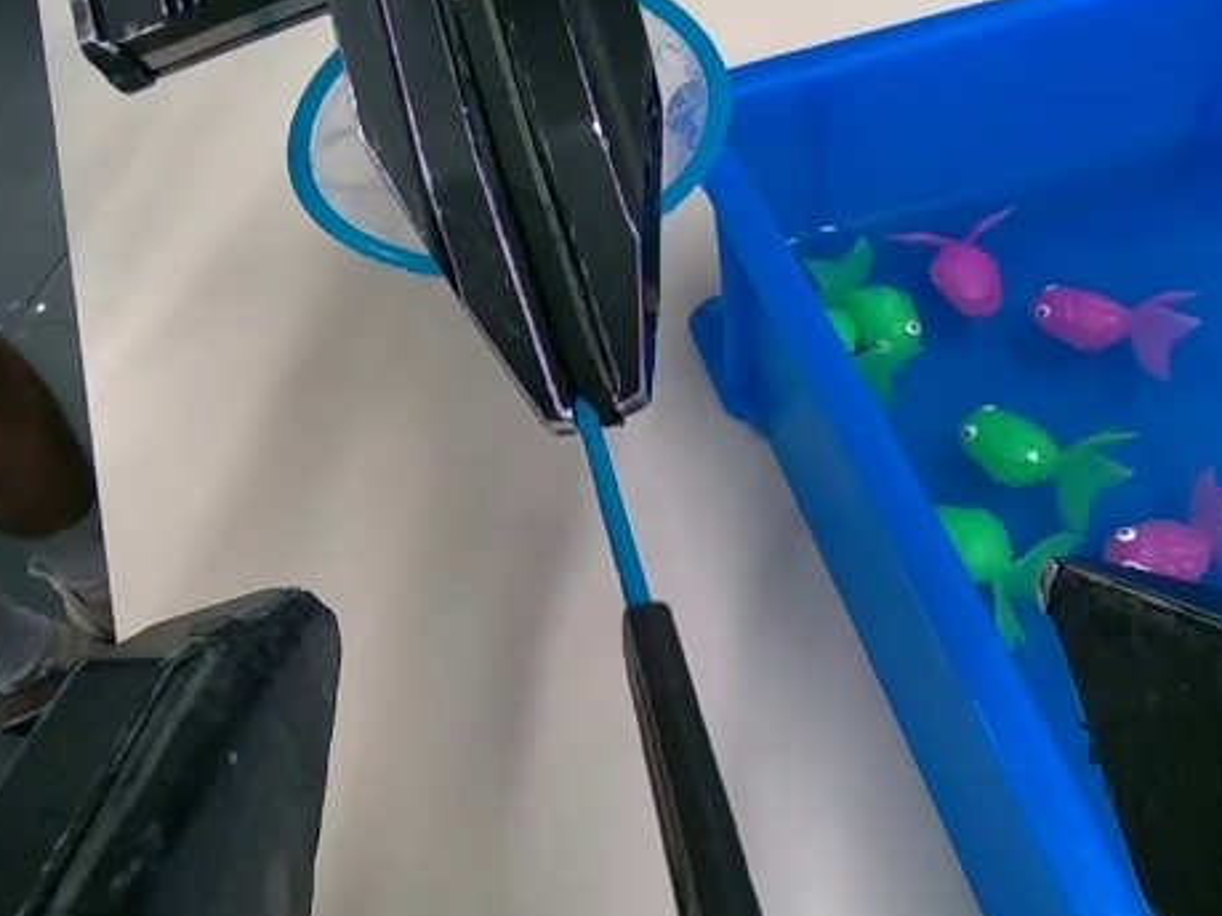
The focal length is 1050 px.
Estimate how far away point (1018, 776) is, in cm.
15.6
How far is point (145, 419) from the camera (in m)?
0.318
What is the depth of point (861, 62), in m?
0.239
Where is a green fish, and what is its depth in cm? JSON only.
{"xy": [1013, 448], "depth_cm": 23.9}
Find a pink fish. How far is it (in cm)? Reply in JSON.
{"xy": [1084, 318], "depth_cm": 25.8}
